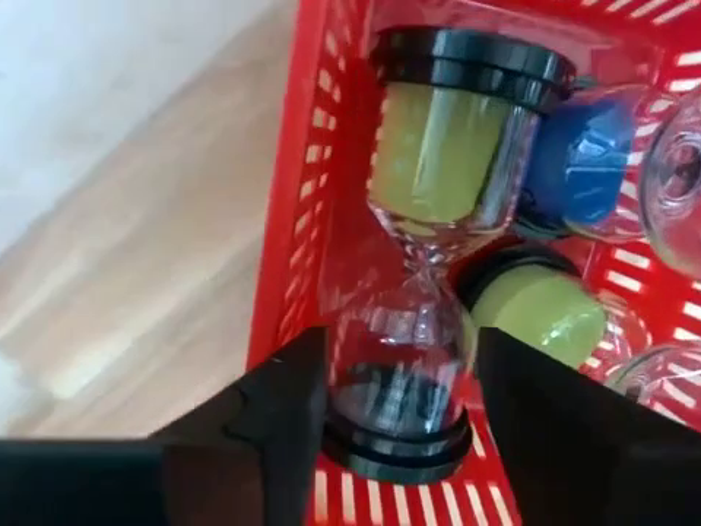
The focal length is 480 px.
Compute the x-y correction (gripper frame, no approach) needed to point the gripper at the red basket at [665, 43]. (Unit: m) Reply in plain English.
Go 0.075 metres right and 0.067 metres up.

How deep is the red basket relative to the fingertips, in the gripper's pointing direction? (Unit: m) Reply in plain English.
Something like 0.049 metres.

